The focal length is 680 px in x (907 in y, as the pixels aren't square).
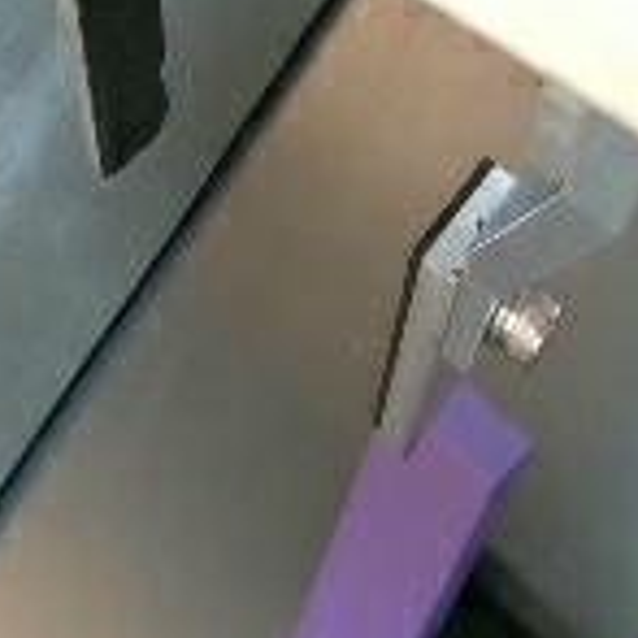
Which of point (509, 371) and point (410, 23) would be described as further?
point (410, 23)

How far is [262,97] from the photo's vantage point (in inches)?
13.12

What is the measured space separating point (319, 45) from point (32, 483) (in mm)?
206

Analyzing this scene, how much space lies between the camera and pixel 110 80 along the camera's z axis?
15.2 centimetres

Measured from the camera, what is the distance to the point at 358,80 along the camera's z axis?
1.066 feet

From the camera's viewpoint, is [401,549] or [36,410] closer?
[401,549]

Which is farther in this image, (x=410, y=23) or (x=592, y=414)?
(x=410, y=23)

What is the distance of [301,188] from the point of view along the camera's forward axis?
1.026ft

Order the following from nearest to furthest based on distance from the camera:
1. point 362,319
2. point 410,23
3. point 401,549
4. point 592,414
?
point 401,549 < point 592,414 < point 362,319 < point 410,23

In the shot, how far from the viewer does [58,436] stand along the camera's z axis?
0.298m

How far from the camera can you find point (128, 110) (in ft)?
0.525

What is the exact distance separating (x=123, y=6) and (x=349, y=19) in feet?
0.681

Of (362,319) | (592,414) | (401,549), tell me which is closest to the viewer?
(401,549)

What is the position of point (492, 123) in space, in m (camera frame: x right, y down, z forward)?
(0.071, -0.061, 0.303)

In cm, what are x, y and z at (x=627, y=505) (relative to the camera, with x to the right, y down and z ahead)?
(10.4, 4.9, 24.5)

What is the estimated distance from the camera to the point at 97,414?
0.297m

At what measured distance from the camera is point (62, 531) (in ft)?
0.927

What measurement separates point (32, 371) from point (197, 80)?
0.410 ft

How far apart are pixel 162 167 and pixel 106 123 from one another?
0.155 metres

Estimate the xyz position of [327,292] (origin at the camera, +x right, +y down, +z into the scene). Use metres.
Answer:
(0.003, -0.008, 0.294)

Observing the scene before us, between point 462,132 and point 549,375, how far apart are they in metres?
0.089

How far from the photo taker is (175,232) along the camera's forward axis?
320mm

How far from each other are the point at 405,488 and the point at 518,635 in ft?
0.274
